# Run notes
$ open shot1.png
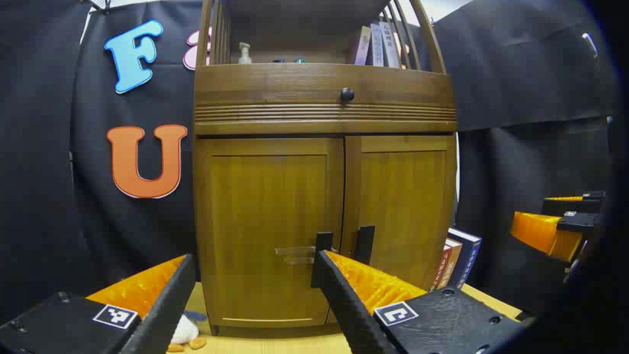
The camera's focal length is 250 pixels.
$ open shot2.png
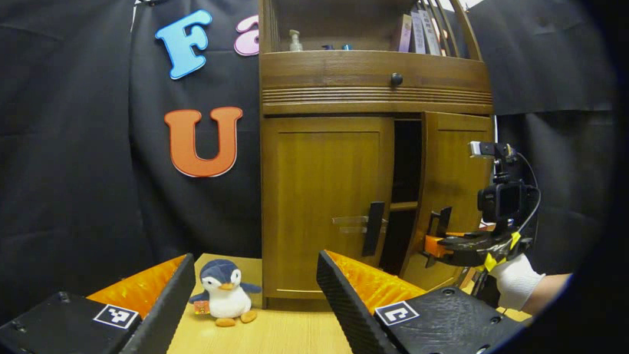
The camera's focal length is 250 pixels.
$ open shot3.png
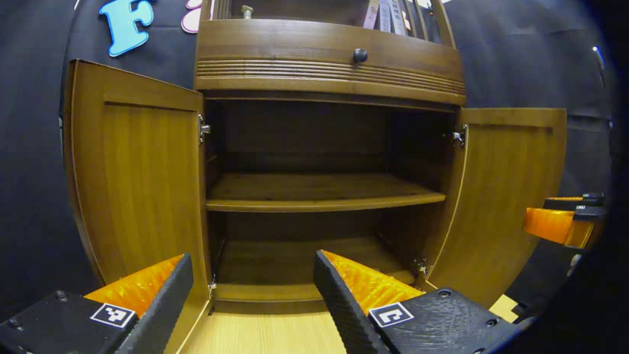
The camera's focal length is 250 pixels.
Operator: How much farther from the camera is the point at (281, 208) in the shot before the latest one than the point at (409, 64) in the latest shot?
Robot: 10.1cm.
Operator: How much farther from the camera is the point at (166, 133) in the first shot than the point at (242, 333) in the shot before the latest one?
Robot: 23.1cm.
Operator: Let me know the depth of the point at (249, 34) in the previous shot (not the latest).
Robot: Approx. 76.1cm.
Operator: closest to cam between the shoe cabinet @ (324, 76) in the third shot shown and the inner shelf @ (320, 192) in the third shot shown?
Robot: The shoe cabinet.
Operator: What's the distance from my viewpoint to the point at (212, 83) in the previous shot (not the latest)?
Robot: Approx. 77.2cm.
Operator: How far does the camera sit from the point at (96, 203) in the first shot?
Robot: Approx. 60.1cm.
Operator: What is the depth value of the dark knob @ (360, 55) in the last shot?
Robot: Approx. 34.5cm.
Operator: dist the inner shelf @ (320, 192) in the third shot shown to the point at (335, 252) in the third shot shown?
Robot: Approx. 32.0cm.
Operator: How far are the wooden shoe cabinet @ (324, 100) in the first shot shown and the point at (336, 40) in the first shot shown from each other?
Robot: Approx. 51.8cm.
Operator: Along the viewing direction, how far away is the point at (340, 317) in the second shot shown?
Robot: Approx. 11.0cm.
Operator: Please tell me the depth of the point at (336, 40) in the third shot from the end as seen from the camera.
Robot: Approx. 73.1cm.
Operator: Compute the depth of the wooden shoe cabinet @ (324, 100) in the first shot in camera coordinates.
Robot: Approx. 39.2cm.
